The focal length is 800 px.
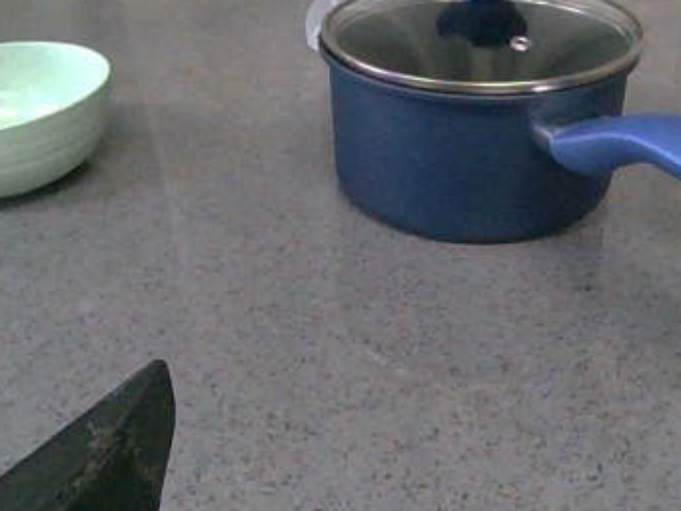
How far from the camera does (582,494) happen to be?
0.881ft

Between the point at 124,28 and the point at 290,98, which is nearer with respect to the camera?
the point at 290,98

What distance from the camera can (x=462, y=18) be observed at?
1.293 ft

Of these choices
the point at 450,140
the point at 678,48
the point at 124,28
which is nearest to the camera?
the point at 450,140

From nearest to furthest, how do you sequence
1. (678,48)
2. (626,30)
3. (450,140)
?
1. (450,140)
2. (626,30)
3. (678,48)

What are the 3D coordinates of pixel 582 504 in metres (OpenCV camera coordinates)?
(0.081, 0.083, 0.265)

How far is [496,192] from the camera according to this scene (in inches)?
14.70

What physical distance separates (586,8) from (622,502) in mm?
267

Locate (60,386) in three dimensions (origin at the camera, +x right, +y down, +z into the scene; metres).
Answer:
(-0.110, 0.051, 0.331)

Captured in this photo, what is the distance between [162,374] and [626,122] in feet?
0.824

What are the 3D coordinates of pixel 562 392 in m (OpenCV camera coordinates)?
(0.087, 0.054, 0.308)

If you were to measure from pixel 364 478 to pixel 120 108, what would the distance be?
1.197ft

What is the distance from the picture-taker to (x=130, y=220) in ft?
1.420

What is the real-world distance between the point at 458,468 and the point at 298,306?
115 mm

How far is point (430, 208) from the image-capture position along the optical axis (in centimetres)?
38.9

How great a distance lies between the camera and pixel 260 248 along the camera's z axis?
15.93 inches

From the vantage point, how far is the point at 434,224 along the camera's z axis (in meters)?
0.394

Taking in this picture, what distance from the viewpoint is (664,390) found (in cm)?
30.6

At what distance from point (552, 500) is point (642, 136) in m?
0.136

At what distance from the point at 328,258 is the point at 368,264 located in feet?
0.068

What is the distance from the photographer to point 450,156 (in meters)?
0.365

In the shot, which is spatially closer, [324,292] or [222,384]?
[222,384]

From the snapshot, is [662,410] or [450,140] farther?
[450,140]
